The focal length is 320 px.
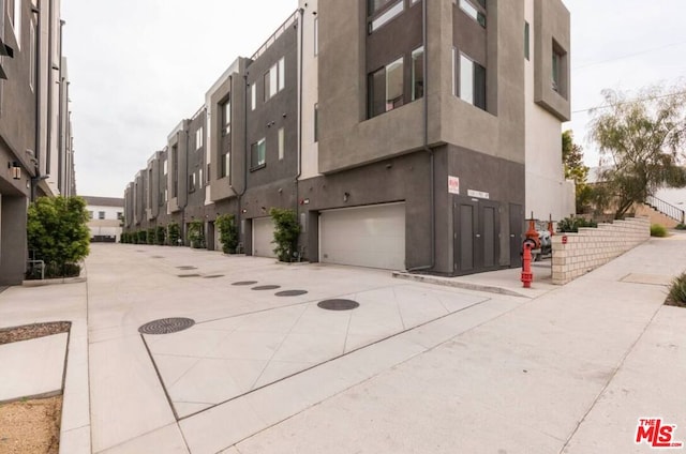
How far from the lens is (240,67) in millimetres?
20141

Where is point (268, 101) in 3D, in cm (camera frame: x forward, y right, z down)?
(1738, -405, -684)

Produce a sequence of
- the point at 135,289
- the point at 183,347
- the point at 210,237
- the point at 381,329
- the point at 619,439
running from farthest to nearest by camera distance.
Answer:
the point at 210,237, the point at 135,289, the point at 381,329, the point at 183,347, the point at 619,439

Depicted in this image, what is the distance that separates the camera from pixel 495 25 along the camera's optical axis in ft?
34.9

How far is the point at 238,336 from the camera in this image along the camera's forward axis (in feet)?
14.0

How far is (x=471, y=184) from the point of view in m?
9.70

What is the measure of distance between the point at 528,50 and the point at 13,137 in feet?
55.2

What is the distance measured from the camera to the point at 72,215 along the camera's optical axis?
29.6 feet

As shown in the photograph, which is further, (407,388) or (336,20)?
(336,20)

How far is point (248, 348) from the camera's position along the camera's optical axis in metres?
3.85

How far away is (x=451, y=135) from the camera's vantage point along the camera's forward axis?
8.88 meters

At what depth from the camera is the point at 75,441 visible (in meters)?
2.17

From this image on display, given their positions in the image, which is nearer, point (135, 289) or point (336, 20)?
point (135, 289)

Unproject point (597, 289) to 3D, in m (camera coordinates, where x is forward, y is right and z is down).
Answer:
(6.96, 5.54, 1.36)

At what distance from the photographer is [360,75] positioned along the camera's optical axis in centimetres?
1124

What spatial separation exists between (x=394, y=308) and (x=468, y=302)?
1.54 meters

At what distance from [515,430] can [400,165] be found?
342 inches

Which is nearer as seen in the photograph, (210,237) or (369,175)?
(369,175)

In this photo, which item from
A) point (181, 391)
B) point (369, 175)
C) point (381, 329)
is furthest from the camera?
point (369, 175)

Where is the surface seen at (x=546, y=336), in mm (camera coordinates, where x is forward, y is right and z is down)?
(4273, 2713, 1468)

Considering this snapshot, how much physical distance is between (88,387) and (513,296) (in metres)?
6.96

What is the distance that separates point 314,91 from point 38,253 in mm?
11014

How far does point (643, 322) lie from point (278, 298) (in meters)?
6.06
